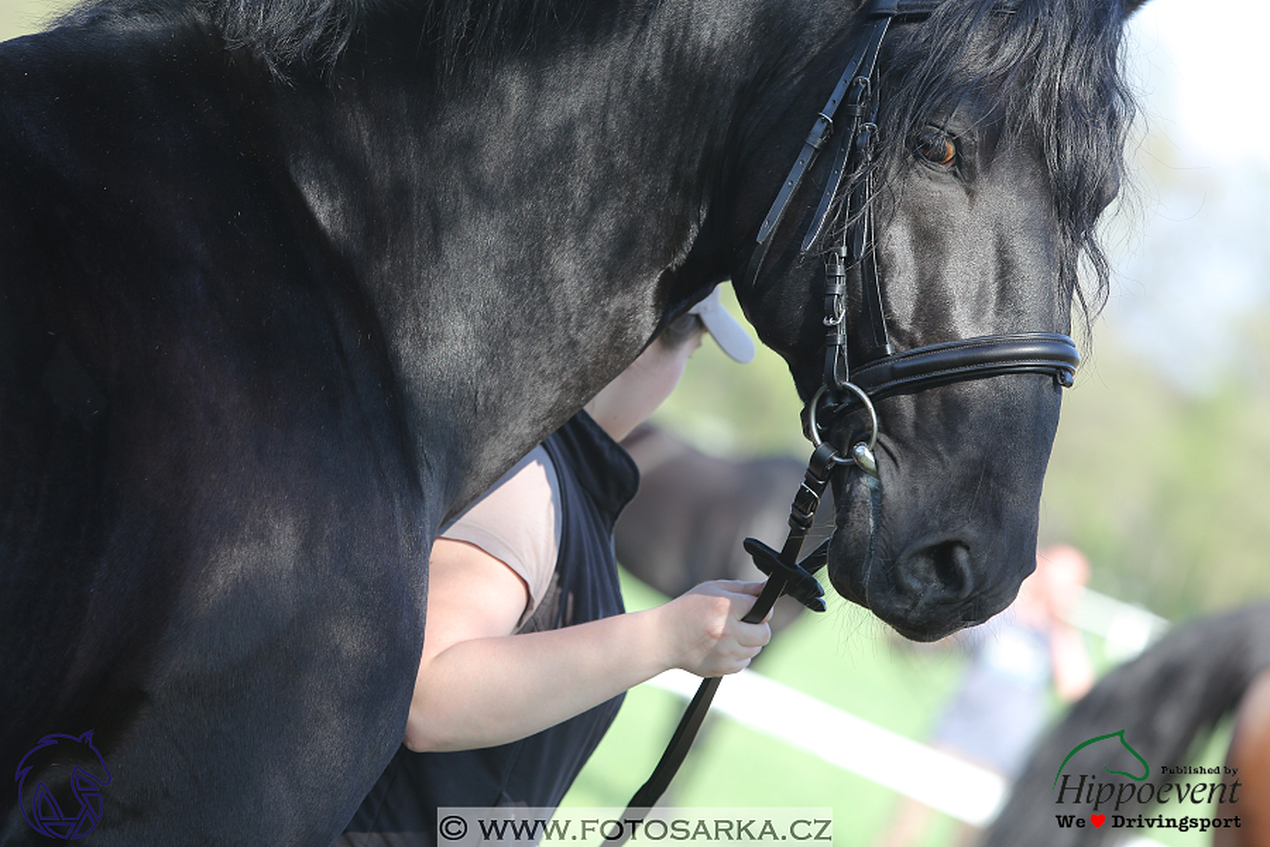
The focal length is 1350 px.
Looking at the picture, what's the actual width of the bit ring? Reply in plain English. I'd say 0.2 ft.
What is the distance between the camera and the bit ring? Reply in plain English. Around 4.2 ft.
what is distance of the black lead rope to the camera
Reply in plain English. Estimated at 4.3 ft.
